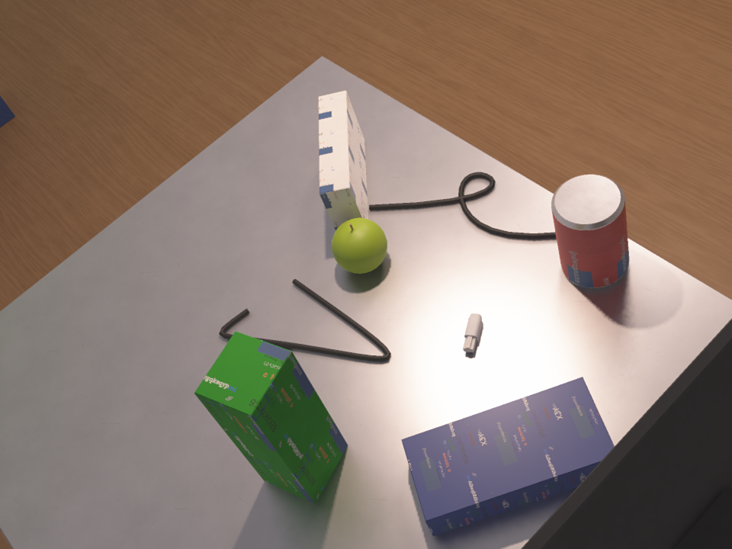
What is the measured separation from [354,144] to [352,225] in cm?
13.1

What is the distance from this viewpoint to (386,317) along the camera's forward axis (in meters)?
1.102

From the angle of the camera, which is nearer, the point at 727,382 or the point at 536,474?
the point at 727,382

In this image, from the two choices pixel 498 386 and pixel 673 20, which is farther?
pixel 673 20

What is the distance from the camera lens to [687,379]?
466mm

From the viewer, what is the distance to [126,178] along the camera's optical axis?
7.697 feet

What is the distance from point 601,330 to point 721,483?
427 mm

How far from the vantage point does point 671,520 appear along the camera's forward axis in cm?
56.1

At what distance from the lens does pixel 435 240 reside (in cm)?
115.0

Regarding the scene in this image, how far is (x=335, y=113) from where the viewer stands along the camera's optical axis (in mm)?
1194

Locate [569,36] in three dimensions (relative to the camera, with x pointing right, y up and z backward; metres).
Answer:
(0.472, 0.552, -2.239)

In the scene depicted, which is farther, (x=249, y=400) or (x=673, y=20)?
(x=673, y=20)

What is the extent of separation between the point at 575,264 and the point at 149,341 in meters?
0.514

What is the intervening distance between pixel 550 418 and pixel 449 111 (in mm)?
1359

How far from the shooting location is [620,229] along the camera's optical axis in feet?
3.244

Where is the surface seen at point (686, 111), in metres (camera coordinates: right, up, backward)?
(0.667, 0.339, -2.012)

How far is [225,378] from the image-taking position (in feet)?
2.857

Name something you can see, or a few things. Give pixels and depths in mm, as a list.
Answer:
- can (591, 230): 970 mm
